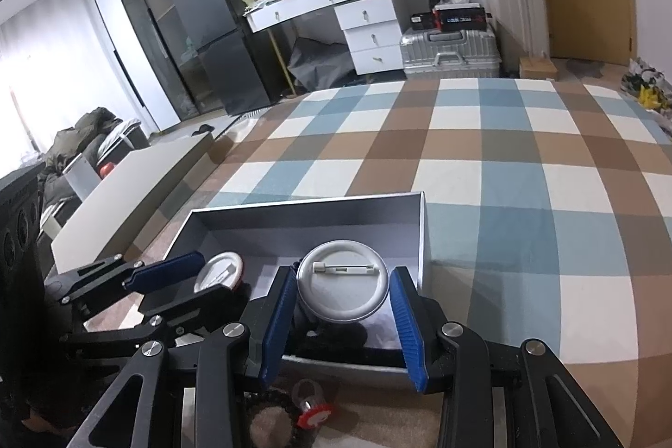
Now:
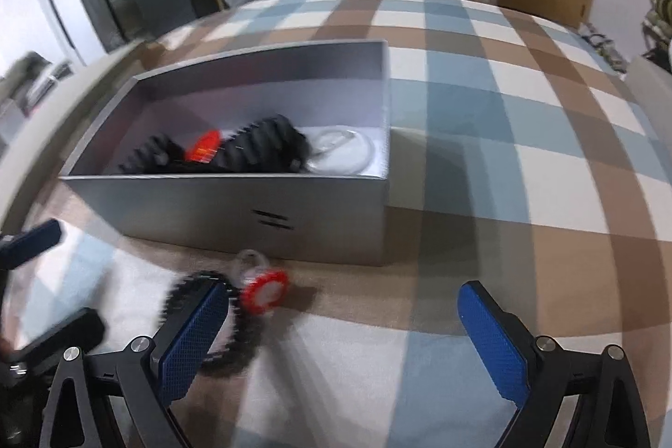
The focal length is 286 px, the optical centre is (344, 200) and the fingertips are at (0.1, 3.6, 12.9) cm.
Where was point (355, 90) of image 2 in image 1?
[399, 233]
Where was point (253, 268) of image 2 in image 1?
[308, 396]
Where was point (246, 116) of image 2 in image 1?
[302, 248]
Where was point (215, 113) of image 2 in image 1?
[273, 244]
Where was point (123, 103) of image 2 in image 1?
[186, 227]
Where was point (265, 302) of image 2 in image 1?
[316, 422]
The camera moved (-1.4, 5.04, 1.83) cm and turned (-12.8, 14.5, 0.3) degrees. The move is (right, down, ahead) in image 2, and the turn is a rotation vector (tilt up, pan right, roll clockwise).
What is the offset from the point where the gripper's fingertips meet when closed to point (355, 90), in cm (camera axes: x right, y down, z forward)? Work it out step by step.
Match in image 1: (399, 233)
Lens distortion: too large to triangulate
Estimated depth ~ 16.6 cm
Right of the camera ~ 0.7 cm
Down from the camera ~ -6.8 cm
Offset = (right, down, depth) - fingertips = (0.7, -6.8, 16.6) - (0.1, 3.6, 12.9) = (0.6, -10.4, 3.7) cm
Between the fingers? no
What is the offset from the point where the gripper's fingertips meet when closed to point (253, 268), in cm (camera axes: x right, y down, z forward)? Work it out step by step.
Match in image 1: (308, 396)
Lens distortion: too large to triangulate
Estimated depth ~ 12.7 cm
Right of the camera ~ -4.3 cm
Down from the camera ~ 3.2 cm
Offset = (right, down, depth) - fingertips = (-4.3, 3.2, 12.7) - (0.1, 3.6, 12.9) = (-4.4, -0.4, -0.2) cm
Between the fingers? maybe
